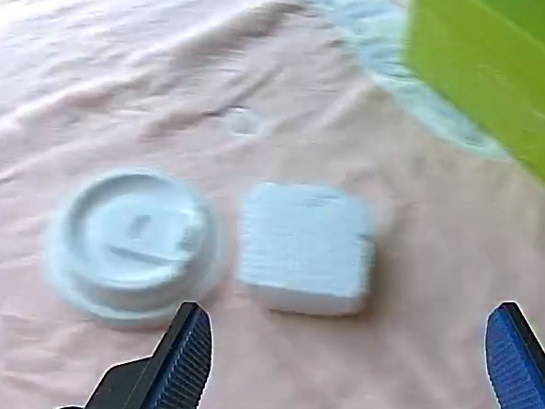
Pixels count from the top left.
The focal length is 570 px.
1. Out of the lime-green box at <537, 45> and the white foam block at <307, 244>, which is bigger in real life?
The lime-green box.
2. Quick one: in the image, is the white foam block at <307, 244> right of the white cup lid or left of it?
Right.
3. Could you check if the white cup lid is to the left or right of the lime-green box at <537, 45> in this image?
Left.
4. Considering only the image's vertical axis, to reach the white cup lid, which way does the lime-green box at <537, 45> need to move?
Down.
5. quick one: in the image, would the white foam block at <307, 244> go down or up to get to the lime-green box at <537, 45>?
Up.
